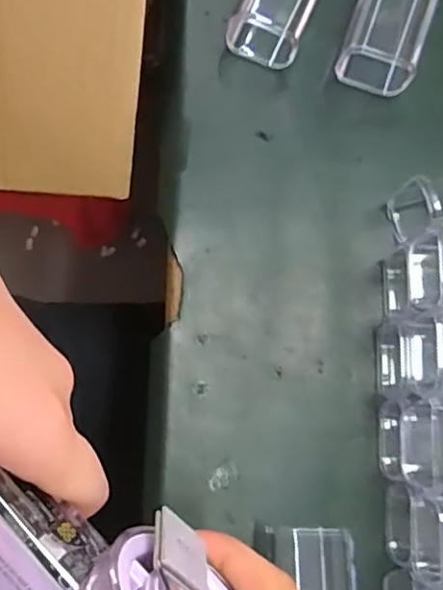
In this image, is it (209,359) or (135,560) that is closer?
(135,560)

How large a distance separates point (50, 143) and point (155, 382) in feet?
0.53

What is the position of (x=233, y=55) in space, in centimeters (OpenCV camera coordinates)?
(0.4, -13.8, 36.6)

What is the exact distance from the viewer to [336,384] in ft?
1.08

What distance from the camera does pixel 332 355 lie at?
333 millimetres

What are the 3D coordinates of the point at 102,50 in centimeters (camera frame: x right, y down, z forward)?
(-6.8, -13.5, 33.8)

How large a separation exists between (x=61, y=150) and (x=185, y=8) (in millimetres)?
115

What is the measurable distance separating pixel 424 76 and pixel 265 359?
191mm

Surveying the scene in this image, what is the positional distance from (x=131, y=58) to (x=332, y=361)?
20.1cm

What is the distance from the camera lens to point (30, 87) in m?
0.34

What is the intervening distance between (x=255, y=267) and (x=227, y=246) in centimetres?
1.9

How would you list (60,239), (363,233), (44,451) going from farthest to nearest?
(60,239), (363,233), (44,451)

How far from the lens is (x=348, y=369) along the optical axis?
1.092ft

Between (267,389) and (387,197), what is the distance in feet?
0.42

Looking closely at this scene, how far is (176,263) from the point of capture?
0.33m

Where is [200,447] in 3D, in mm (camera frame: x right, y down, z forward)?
(-12, 78, 304)

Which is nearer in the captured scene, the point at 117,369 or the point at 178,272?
the point at 178,272

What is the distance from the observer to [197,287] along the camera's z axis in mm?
330

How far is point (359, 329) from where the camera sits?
34.0 cm

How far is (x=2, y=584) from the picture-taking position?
0.16 meters

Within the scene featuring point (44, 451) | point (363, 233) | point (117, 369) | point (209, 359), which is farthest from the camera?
point (117, 369)

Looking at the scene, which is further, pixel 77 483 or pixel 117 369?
pixel 117 369

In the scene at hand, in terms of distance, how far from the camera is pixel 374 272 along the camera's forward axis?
347mm
